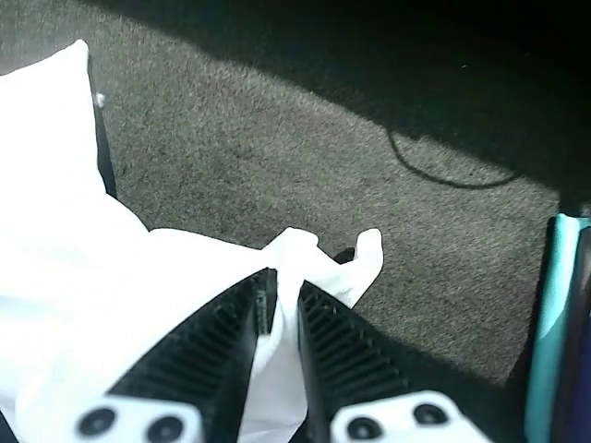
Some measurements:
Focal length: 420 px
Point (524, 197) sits 9.6 inches from the camera.
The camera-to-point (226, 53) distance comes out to 9.3 inches.
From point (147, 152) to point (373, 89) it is 5.3 inches.
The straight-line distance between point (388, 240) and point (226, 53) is 5.5 inches.
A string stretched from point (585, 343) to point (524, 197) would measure 3.2 inches.
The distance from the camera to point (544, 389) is 9.0 inches.
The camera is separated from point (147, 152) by 9.5 inches.
